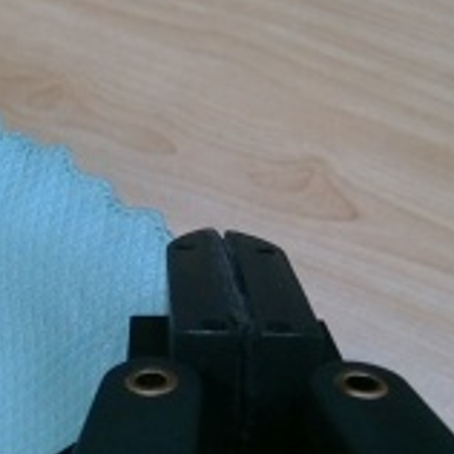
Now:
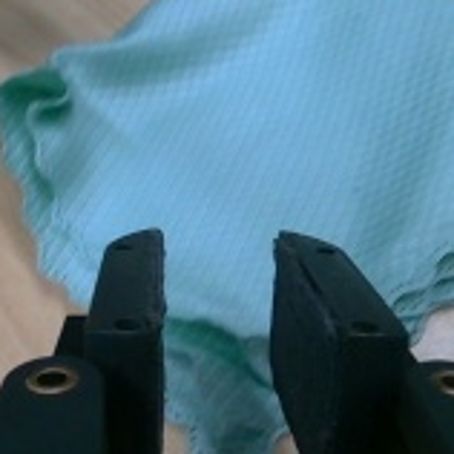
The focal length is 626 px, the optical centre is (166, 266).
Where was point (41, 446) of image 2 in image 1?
on the gripper
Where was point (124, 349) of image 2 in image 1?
on the gripper
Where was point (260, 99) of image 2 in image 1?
out of view
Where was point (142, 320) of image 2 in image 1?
on the gripper
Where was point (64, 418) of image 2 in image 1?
on the gripper
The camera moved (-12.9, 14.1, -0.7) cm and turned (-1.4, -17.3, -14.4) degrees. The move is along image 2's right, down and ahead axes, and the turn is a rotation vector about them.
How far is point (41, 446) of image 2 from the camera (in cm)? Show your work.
In image 1: it moves with the camera, so can't triangulate
Depth ≈ 6.1 cm
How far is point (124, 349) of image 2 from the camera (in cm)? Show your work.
In image 1: it moves with the camera, so can't triangulate
Depth ≈ 7.4 cm
